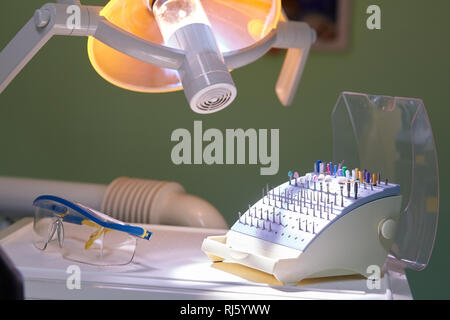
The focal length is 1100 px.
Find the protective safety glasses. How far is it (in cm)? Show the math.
Location: (83, 233)
Endpoints: (34, 218), (135, 248)
Size in pixels = √((135 − 34)² + (248 − 218)²) = 105 px
Physical size ≈ 14.2 cm
Depth = focal length × physical size / size in pixels = 1100 × 14.2 / 105 = 148.8 cm
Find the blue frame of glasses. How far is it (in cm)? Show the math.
Location: (87, 214)
Endpoints: (35, 199), (150, 236)
Size in pixels = √((150 − 35)² + (236 − 199)²) = 121 px
Physical size ≈ 16.4 cm
Depth = focal length × physical size / size in pixels = 1100 × 16.4 / 121 = 149.1 cm
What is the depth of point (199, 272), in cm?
143.5
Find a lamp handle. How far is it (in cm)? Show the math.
Location: (293, 57)
Endpoints: (285, 105), (298, 22)
Size in pixels = √((298 − 285)² + (105 − 22)²) = 84 px
Physical size ≈ 11.7 cm
Depth = focal length × physical size / size in pixels = 1100 × 11.7 / 84 = 153.2 cm
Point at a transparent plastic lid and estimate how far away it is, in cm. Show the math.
Location: (395, 160)
Endpoints: (365, 94), (429, 258)
Size in pixels = √((429 − 365)² + (258 − 94)²) = 176 px
Physical size ≈ 24.0 cm
Depth = focal length × physical size / size in pixels = 1100 × 24.0 / 176 = 150.0 cm
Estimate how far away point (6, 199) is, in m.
1.87
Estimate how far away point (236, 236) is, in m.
1.47
